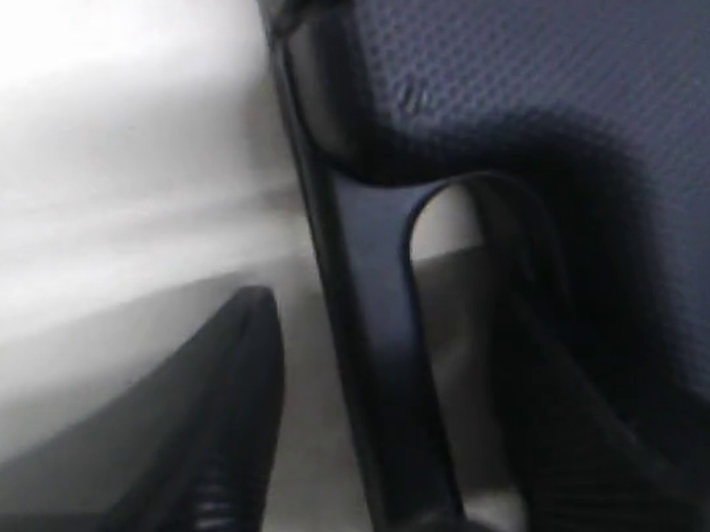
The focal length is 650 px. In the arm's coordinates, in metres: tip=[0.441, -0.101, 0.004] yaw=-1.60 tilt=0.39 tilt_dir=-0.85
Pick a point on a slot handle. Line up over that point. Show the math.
Slot handle: at (365, 294)
Where the gripper would land: (391, 359)
Error right in the image ≈ -0.007 m
Error up in the image ≈ 0.016 m
Image right, in the arm's axes = (cos(yaw), sin(yaw)) = (cos(-1.60), sin(-1.60)) = (-0.029, -1.000)
Image up, in the arm's axes = (-sin(yaw), cos(yaw)) = (1.000, -0.029)
Move = error right × image right + error up × image up = -0.007 × (-0.029, -1.000) + 0.016 × (1.000, -0.029) = (0.016, 0.007) m
Target = tip + move = (0.441, -0.101) + (0.016, 0.007) = (0.457, -0.094) m
Distance to move = √(0.016² + 0.007²) = 0.017 m
Lined up before the move (within 0.02 m)? 0.017 < 0.02, so yes
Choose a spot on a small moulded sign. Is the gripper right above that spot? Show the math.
Small moulded sign: at (415, 99)
Where the gripper would land: (391, 359)
Error right in the image ≈ -0.005 m, after correcting for the viewing angle (in raw pixels, the point is right of the landing spot)
Error up in the image ≈ 0.047 m
Image right, in the arm's axes = (cos(yaw), sin(yaw)) = (cos(-1.60), sin(-1.60)) = (-0.029, -1.000)
Image up, in the arm's axes = (-sin(yaw), cos(yaw)) = (1.000, -0.029)
Move = error right × image right + error up × image up = -0.005 × (-0.029, -1.000) + 0.047 × (1.000, -0.029) = (0.047, 0.004) m
Target = tip + move = (0.441, -0.101) + (0.047, 0.004) = (0.488, -0.097) m
Distance to move = √(0.047² + 0.004²) = 0.047 m
Lined up (within 0.02 m)? 0.047 ≥ 0.02, so no
